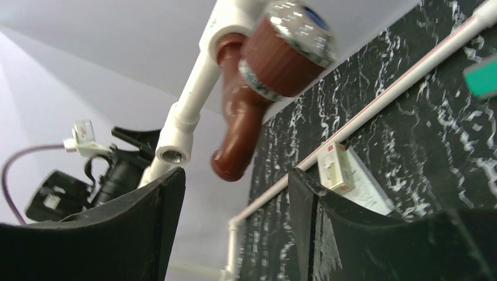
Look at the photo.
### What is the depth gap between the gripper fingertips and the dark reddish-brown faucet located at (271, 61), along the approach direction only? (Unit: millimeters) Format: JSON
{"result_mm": 11}

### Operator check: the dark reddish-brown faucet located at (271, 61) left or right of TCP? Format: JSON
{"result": "right"}

